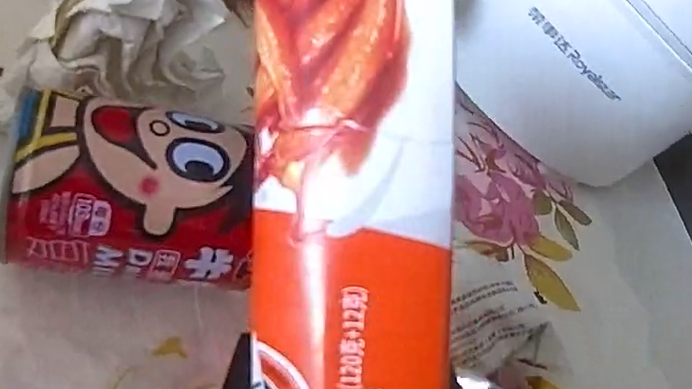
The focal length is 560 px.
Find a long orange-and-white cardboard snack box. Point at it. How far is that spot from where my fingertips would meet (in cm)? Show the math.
Where the fingertips would meet: pixel (337, 357), depth ≈ 13.1 cm
Long orange-and-white cardboard snack box: pixel (351, 203), depth ≈ 8.7 cm
Ahead = object depth − fingertip depth = 8.7 − 13.1 = -4.4 cm
Right of the fingertips ≈ 0.2 cm
Down from the fingertips ≈ -3.6 cm
Distance = √(ahead² + right² + down²) = √((-4.4)² + 0.2² + (-3.6)²) = 5.7 cm
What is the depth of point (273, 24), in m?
0.088
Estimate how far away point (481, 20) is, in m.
0.275
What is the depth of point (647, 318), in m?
0.311
